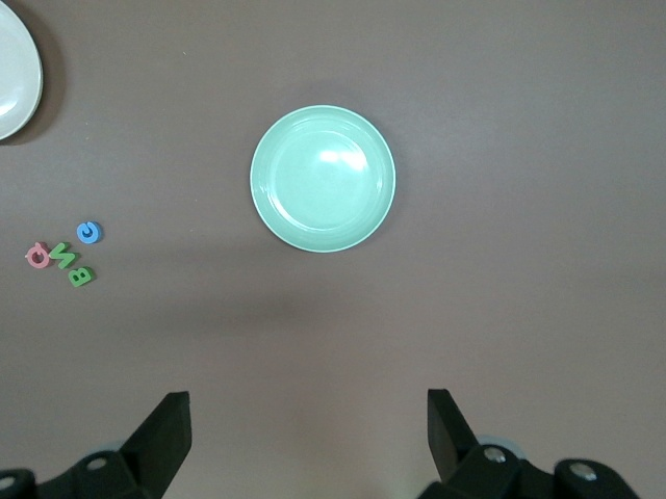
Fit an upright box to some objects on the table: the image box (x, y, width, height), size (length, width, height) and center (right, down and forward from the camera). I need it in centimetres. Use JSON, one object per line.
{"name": "mint green plate", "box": [250, 105, 145, 148], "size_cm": [19.3, 19.2, 1.8], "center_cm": [-1.3, -9.6, 56.0]}

